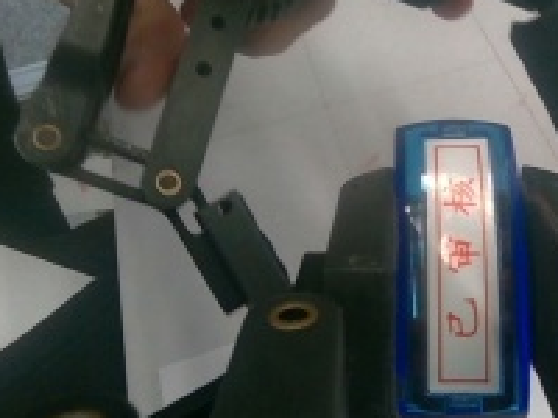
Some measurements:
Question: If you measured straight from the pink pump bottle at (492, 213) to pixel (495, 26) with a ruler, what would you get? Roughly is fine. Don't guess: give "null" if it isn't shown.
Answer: null

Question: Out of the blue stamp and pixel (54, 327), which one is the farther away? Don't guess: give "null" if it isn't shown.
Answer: Given the blue stamp and pixel (54, 327), the farther one from the lens is pixel (54, 327).

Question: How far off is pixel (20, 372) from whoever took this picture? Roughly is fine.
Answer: Relative to the camera, pixel (20, 372) sits at a depth of 285 mm.

